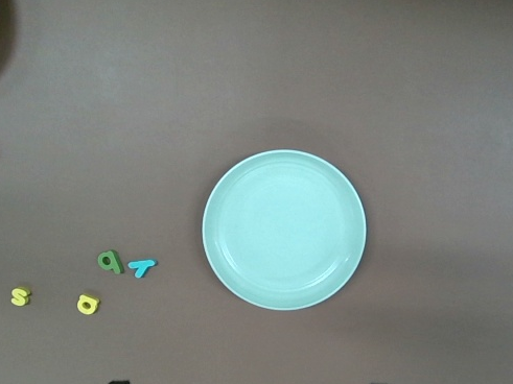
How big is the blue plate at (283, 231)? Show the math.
Real size ~ 19.6 cm
Edges: (203, 230), (365, 230)
Apparent size = 365 - 203 = 162 px
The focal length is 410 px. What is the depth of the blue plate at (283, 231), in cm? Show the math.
Distance = focal length * real size / apparent size = 410 * 19.6 / 162 = 49.6 cm
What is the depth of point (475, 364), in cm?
54.5
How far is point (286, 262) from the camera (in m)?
0.519
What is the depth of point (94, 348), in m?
0.562
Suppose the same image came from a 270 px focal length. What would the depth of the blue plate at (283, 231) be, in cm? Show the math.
Distance = focal length * real size / apparent size = 270 * 19.6 / 162 = 32.7 cm
